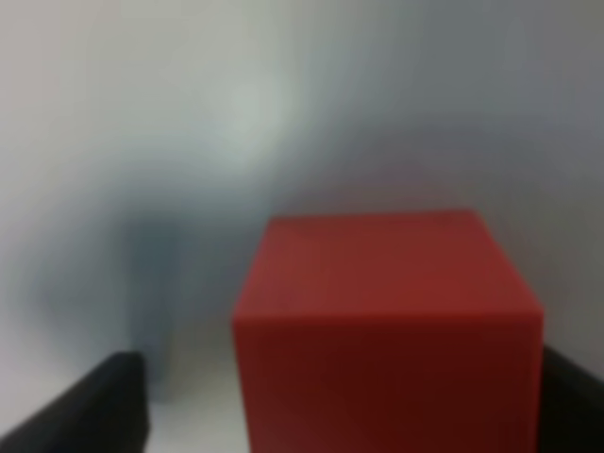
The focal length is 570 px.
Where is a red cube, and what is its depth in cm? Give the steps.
Pixel: (388, 330)
Edges: (233, 332), (542, 332)
Span in the image = 542 - 233 = 309 px
True span ≈ 4.5 cm
Depth = focal length × true span / span in the image = 570 × 4.5 / 309 = 8.3 cm
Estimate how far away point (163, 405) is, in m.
0.140
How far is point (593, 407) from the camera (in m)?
0.088
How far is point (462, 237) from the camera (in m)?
0.106
